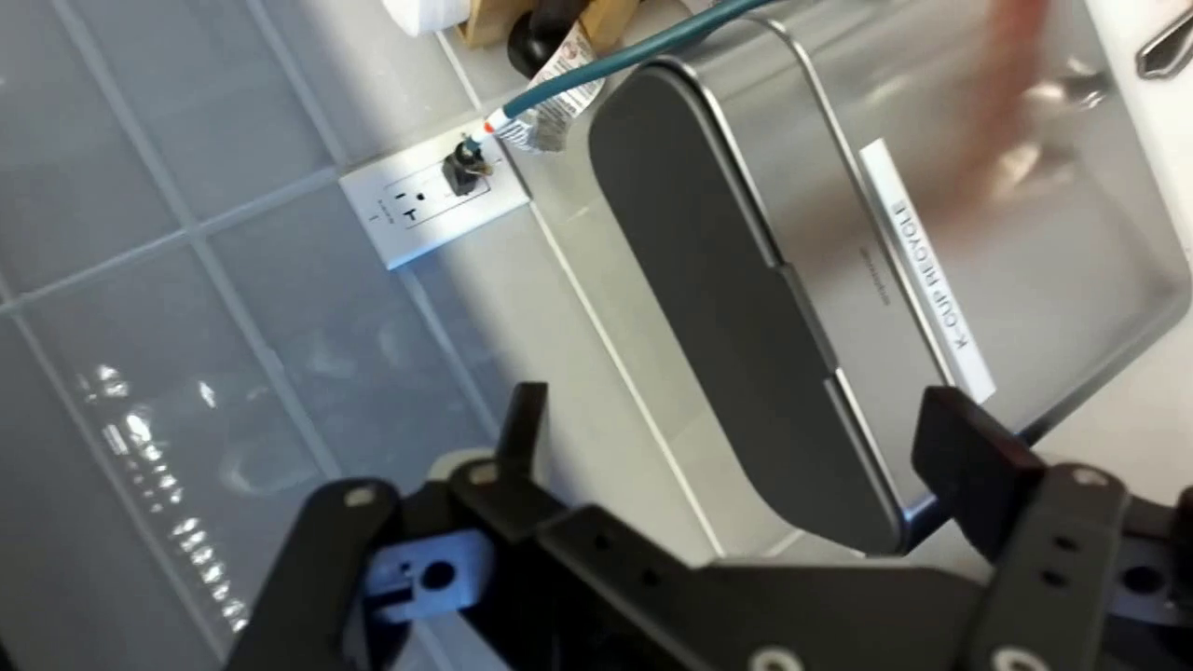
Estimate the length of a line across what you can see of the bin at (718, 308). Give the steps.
True span ≈ 24.7 cm
Edges: (684, 353), (1133, 129)
Span in pixels = √((1133 - 684)² + (353 - 129)²) = 502 px
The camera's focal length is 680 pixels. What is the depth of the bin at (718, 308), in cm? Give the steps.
Distance from the camera = focal length × true span / span in pixels = 680 × 24.7 / 502 = 33.5 cm
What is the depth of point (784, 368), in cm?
29.4
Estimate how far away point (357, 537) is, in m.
0.098
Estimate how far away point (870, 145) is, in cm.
27.9
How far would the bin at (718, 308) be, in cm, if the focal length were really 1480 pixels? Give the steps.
Distance from the camera = focal length × true span / span in pixels = 1480 × 24.7 / 502 = 72.8 cm
